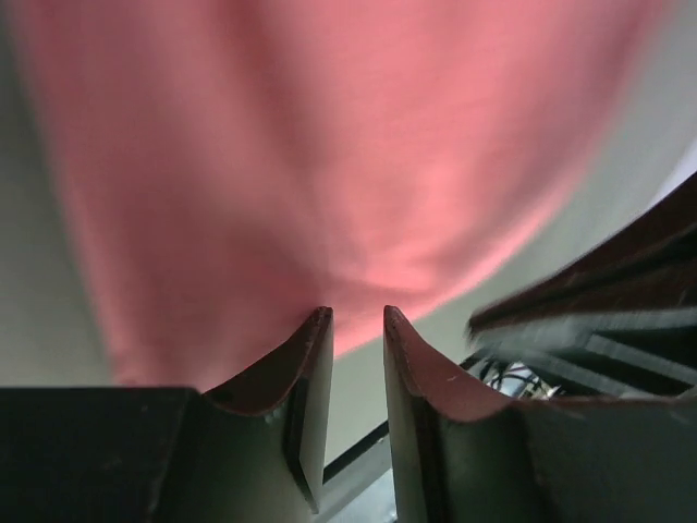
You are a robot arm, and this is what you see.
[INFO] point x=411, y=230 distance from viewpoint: 17 centimeters.
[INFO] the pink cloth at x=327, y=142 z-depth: 12 centimeters.
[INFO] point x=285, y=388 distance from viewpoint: 8 centimeters.
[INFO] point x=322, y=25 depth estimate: 10 centimeters.
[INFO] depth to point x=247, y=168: 11 centimeters.
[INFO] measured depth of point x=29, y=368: 10 centimeters.
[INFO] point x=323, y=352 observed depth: 10 centimeters.
